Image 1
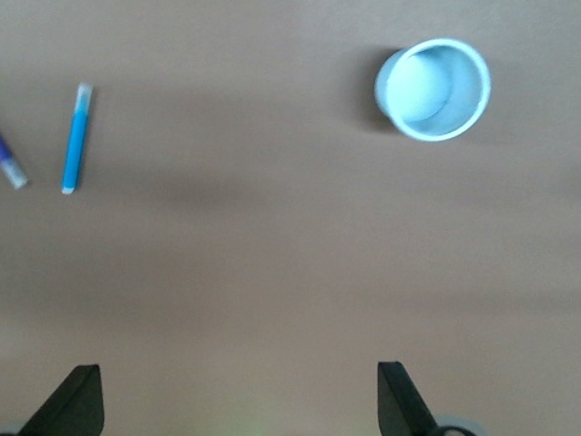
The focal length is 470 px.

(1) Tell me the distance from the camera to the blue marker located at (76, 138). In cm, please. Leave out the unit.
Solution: 53.4
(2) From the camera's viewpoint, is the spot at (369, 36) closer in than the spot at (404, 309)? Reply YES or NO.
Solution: YES
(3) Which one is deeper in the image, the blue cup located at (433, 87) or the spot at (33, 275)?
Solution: spot at (33, 275)
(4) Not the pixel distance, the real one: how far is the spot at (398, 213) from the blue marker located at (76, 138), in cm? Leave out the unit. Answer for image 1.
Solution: 38.9
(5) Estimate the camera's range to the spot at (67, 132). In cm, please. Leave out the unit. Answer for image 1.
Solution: 54.3
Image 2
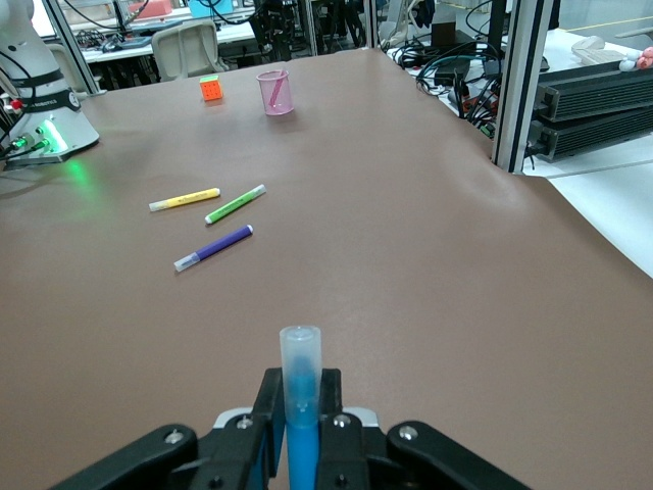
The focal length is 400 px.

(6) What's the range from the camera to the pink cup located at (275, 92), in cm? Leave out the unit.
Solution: 107.2
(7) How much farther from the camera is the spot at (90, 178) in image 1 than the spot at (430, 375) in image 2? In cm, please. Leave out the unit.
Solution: 16.7
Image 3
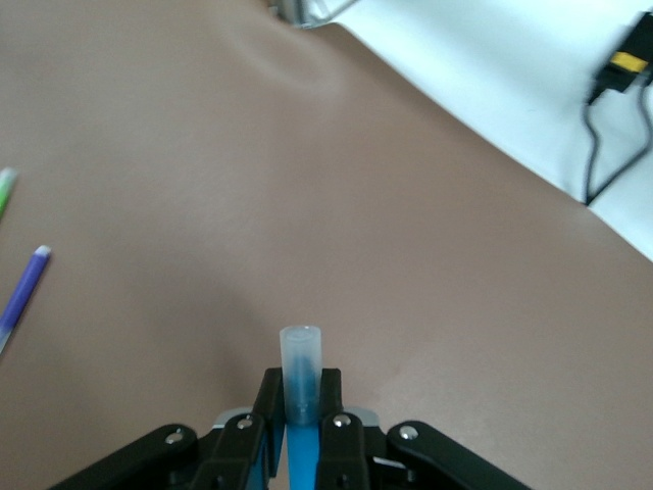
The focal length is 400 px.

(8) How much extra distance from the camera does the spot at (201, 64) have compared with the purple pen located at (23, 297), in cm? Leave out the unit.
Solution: 11.3
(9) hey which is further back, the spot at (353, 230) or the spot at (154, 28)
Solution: spot at (154, 28)
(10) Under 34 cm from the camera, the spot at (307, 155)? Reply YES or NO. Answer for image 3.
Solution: NO
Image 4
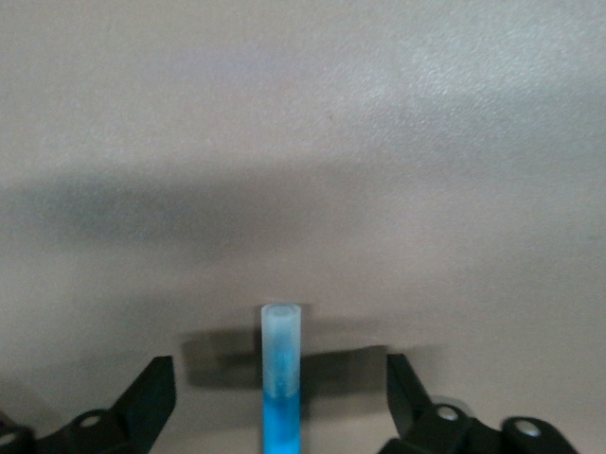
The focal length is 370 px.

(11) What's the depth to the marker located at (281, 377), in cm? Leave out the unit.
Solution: 14.5
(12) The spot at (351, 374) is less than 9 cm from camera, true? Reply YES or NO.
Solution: NO
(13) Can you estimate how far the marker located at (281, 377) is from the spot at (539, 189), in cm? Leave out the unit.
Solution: 12.2
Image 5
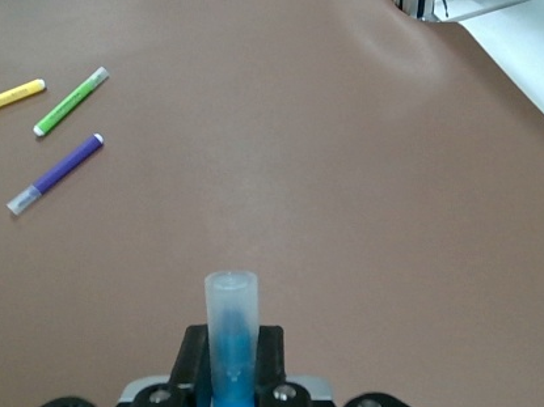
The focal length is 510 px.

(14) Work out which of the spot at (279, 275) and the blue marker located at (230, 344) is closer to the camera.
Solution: blue marker located at (230, 344)
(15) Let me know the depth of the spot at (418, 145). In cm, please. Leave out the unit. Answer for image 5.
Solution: 55.4
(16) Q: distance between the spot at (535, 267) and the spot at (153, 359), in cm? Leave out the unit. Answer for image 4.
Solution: 15.4
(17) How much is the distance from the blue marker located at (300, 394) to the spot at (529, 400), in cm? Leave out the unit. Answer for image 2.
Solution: 30.4
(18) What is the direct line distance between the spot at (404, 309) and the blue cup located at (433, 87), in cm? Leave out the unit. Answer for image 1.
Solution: 27.5
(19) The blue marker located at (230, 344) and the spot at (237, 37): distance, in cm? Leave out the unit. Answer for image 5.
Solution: 63.4
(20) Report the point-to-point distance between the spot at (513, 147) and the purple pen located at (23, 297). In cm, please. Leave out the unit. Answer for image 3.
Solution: 60.4
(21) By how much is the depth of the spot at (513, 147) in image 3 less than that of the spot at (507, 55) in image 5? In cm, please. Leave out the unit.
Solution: 14.8
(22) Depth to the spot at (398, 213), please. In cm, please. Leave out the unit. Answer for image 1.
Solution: 56.1
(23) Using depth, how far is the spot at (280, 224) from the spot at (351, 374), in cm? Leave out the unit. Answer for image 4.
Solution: 7.1
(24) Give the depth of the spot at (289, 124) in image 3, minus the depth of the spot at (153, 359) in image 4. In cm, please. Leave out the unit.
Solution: 37.1
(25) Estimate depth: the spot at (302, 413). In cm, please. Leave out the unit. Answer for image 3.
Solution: 14.6
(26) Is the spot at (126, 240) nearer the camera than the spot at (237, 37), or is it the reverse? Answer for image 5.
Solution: spot at (126, 240)
